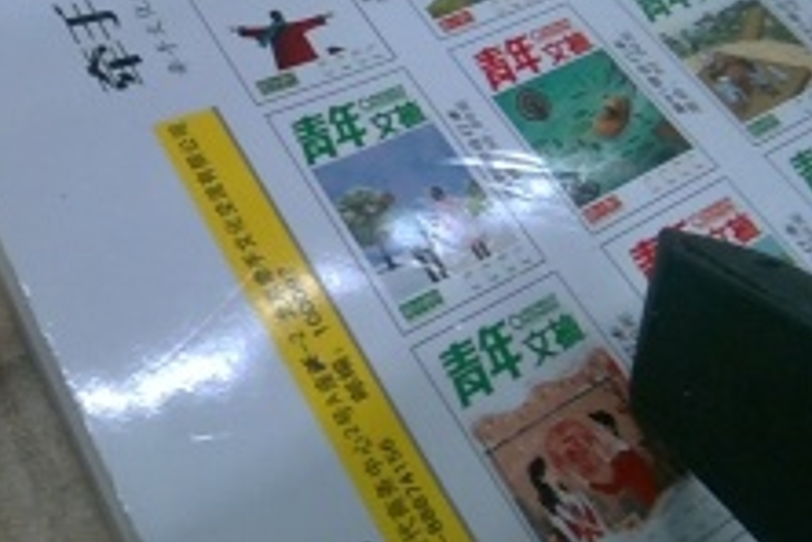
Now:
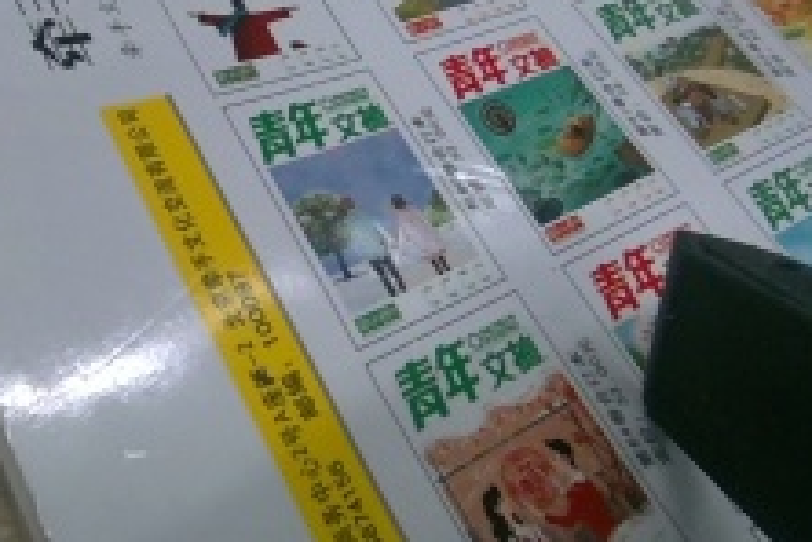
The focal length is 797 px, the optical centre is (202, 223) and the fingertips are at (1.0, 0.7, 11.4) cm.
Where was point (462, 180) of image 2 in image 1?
[498, 168]
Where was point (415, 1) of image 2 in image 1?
out of view
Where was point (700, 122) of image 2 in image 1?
[739, 96]
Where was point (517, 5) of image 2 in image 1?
out of view
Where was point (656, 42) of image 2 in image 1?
[692, 19]
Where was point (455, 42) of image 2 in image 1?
[488, 34]
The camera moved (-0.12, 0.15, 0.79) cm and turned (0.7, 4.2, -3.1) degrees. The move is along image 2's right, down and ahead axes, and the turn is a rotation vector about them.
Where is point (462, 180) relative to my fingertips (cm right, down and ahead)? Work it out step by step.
Same point in image 1: (498, 168)
Lens distortion: small
With the camera's turn undone = (498, 168) rotated by (-0.7, -4.2, 3.1) degrees = (435, 193)
Parallax in x = 435 − 462 = -27 px
Pixels from centre = 435 − 202 = 233 px
Depth = (focal length × move right − pixels from centre × move ahead) ÷ parallax = (797 × (-0.12) − 233 × 0.79) ÷ (-27) = (-95.64 − 184.07) ÷ (-27) = -279.71 ÷ (-27) = 10.4 cm
Right of the camera = (x − centre x) × depth ÷ focal length = (462 − 202) × 10.4 ÷ 797 = 3.4 cm
Down from the camera = (y − centre y) × depth ÷ focal length = (180 − 223) × 10.4 ÷ 797 = -0.6 cm
Offset = (right, down, depth) − fingertips = (3.4, -0.6, 10.4) − (1.0, 0.7, 11.4) = (2.4, -1.3, -1.0) cm
Between the fingers? maybe
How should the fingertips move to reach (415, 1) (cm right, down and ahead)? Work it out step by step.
Same point in image 1: out of view, so can't triangulate
Depth by eye ≈ 12.1 cm
Right of the camera = (x − centre x) × depth ÷ focal length = (415 − 202) × 12.1 ÷ 797 = 3.2 cm
Down from the camera = (y − centre y) × depth ÷ focal length = (1 − 223) × 12.1 ÷ 797 = -3.4 cm
Offset = (right, down, depth) − fingertips = (3.2, -3.4, 12.1) − (1.0, 0.7, 11.4) = (2.2, -4.1, 0.7) cm
Between the fingers? no
